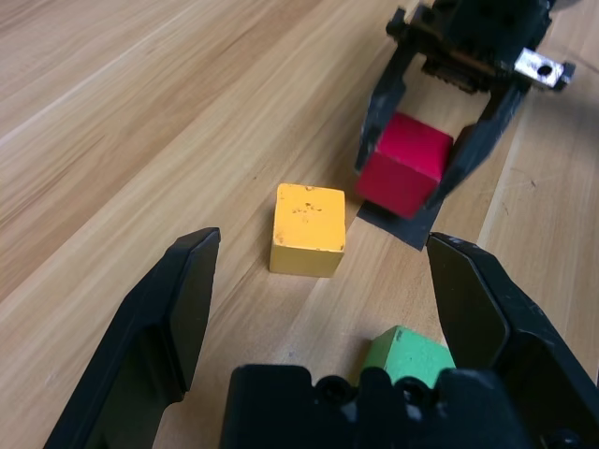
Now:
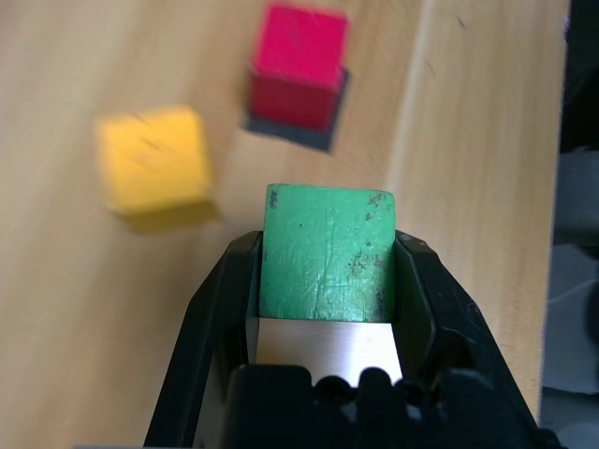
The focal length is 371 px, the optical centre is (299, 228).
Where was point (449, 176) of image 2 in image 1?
hidden
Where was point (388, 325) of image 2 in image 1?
hidden
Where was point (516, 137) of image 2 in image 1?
[570, 278]
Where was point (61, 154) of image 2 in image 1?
[226, 199]
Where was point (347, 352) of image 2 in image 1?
hidden
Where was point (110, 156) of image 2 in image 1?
[283, 209]
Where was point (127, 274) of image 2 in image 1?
[253, 298]
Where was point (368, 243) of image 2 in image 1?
hidden
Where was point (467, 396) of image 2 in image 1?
on the gripper
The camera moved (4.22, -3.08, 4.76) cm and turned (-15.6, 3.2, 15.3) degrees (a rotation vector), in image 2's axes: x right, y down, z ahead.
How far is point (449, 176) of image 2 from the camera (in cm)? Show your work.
In image 1: hidden, so can't triangulate
Estimated depth ≈ 18.7 cm
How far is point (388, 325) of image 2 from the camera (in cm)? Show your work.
In image 1: hidden, so can't triangulate
Estimated depth ≈ 16.6 cm
